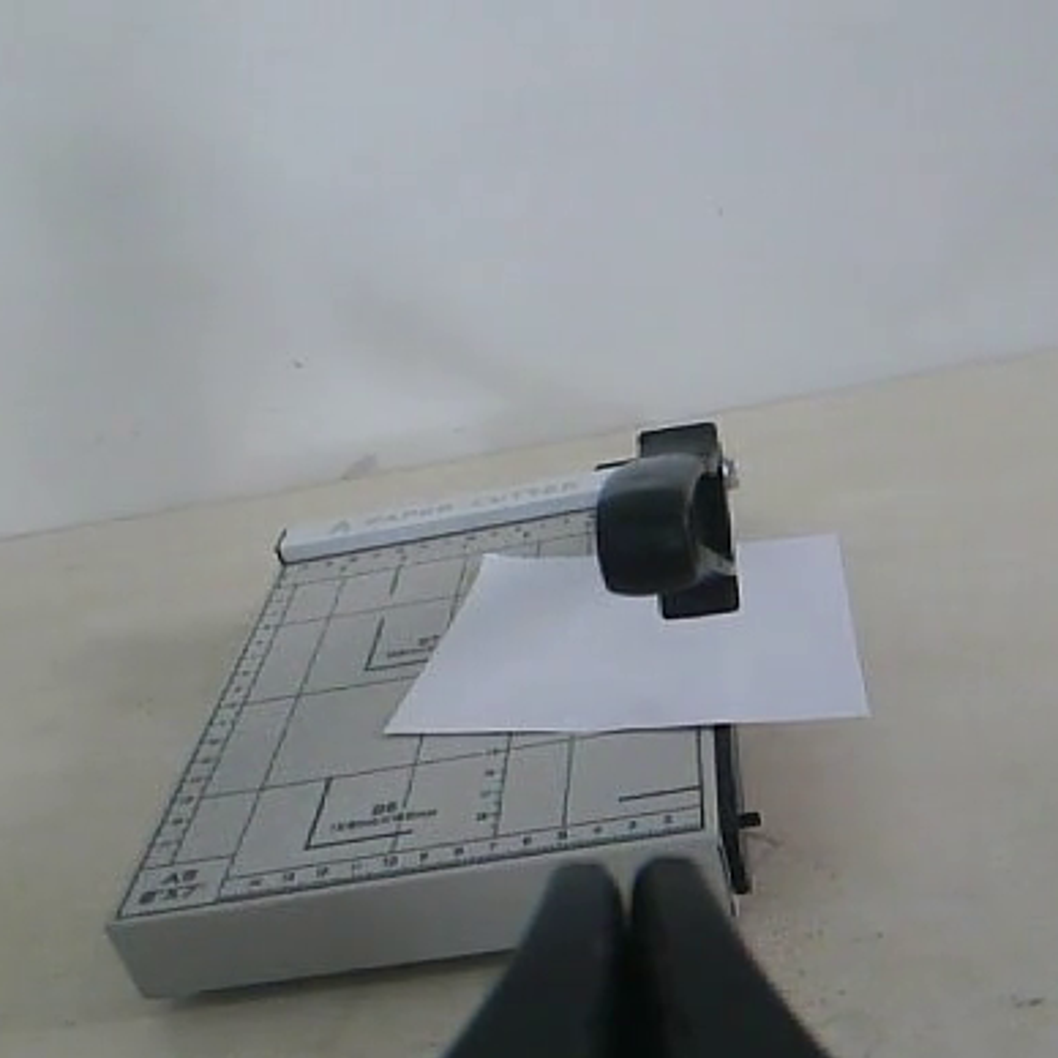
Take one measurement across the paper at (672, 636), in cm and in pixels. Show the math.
Physical size ≈ 14.5 cm
Endpoints: (435, 652), (851, 625)
Size in the image = √((851 - 435)² + (652 - 625)²) = 417 px
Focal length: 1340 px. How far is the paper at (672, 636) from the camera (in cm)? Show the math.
Distance = focal length × physical size / size in the image = 1340 × 14.5 / 417 = 46.6 cm
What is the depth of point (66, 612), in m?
0.657
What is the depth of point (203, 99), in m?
0.612
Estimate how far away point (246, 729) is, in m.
0.458
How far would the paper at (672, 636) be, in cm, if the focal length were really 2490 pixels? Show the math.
Distance = focal length × physical size / size in the image = 2490 × 14.5 / 417 = 86.6 cm
